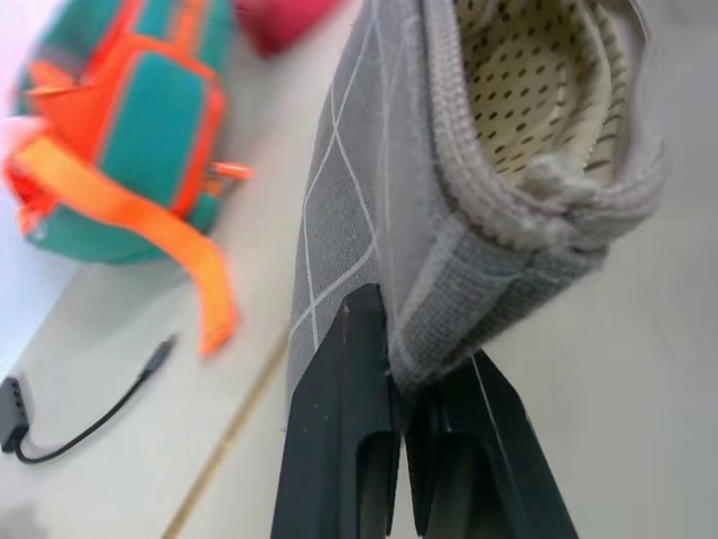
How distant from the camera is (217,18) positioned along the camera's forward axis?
307 mm

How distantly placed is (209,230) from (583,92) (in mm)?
270

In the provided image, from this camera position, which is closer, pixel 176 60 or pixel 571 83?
pixel 571 83

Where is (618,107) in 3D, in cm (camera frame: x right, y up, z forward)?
(4.4, 2.8, 7.4)

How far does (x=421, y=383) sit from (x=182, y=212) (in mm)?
261

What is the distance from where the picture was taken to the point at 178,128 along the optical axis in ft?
0.90

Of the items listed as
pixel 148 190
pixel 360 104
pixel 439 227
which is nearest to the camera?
pixel 439 227

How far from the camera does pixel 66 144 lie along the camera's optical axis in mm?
248

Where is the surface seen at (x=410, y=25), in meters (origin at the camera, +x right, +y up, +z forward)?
(0.008, 0.038, 0.067)

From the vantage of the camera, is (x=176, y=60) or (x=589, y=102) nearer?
(x=589, y=102)

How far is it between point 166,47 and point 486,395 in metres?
0.30

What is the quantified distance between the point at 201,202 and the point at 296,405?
26.4 cm

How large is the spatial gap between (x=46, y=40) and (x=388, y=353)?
0.35 meters

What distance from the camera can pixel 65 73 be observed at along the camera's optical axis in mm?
283

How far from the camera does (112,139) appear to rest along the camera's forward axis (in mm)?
254

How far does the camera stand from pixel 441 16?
0.07 meters

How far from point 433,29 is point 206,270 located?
0.826ft

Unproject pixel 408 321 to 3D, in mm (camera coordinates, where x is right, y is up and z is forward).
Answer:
(7, -7, 61)

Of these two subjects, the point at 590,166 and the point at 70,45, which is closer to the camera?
the point at 590,166

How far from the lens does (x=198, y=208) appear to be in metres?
0.30

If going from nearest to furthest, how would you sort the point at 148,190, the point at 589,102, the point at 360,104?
the point at 589,102
the point at 360,104
the point at 148,190

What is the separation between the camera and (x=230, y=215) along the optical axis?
1.046 ft

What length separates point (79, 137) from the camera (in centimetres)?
24.8
